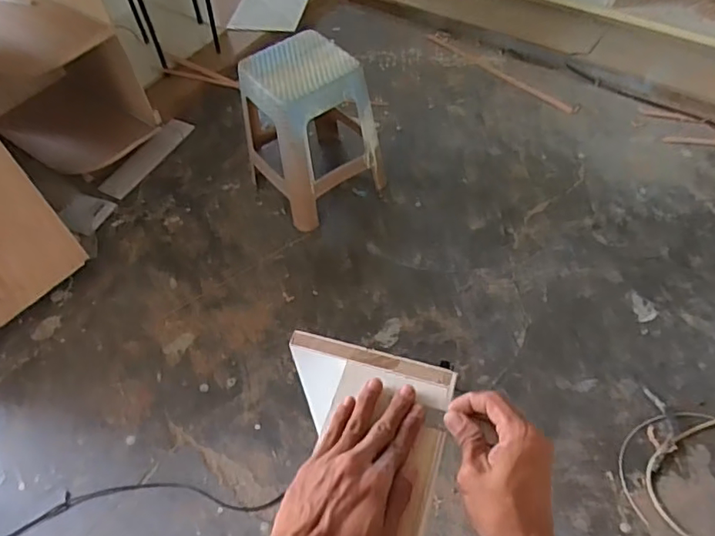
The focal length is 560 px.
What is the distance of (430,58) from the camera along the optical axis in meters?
2.160

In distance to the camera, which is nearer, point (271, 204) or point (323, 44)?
point (323, 44)

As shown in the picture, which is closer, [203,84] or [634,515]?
[634,515]

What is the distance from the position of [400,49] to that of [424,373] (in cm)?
191.6

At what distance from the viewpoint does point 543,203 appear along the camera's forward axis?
1751 millimetres

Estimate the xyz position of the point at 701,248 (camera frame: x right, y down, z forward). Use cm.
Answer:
(97.6, -5.6, 160.8)

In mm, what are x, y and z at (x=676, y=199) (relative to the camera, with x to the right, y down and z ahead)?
(950, -204, 1691)

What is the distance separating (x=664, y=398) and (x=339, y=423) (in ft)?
3.873

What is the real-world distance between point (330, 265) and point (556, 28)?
4.340ft

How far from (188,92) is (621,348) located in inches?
65.11

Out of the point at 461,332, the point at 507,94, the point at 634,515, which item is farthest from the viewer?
the point at 507,94

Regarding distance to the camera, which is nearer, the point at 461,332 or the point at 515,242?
the point at 461,332

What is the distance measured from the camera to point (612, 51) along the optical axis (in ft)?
6.718

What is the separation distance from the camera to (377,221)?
68.53 inches

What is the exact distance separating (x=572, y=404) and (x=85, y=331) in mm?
1317

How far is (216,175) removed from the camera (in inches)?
74.03

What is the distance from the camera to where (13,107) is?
166.2 cm

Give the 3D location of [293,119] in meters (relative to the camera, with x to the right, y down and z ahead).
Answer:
(-0.171, -0.393, 1.481)

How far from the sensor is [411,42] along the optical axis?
7.242 feet

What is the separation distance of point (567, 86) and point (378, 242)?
94.9 cm

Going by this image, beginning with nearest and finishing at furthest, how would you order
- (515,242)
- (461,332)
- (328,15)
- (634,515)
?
(634,515)
(461,332)
(515,242)
(328,15)

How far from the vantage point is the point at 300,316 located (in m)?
1.551

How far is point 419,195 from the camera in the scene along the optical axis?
1.769 meters
